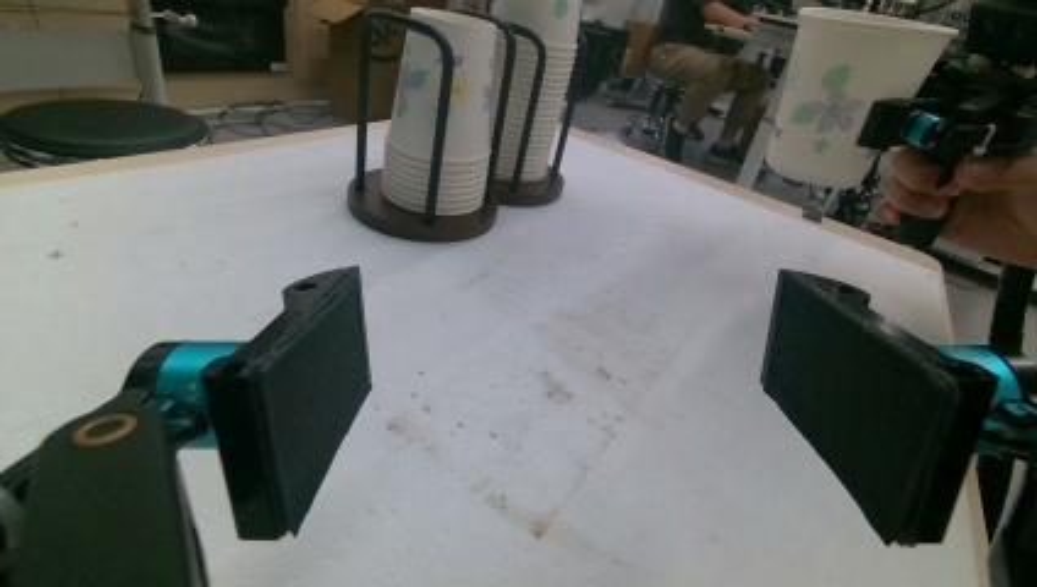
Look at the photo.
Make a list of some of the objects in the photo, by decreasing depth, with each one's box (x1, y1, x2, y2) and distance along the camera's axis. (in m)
brown cardboard box: [621, 20, 655, 78], 3.717 m
black round stool: [621, 73, 682, 154], 3.260 m
brown cardboard box: [311, 0, 448, 122], 2.561 m
black round stool: [0, 98, 208, 166], 0.876 m
black wire cup holder: [492, 24, 587, 208], 0.424 m
black wire cup holder: [347, 10, 496, 242], 0.363 m

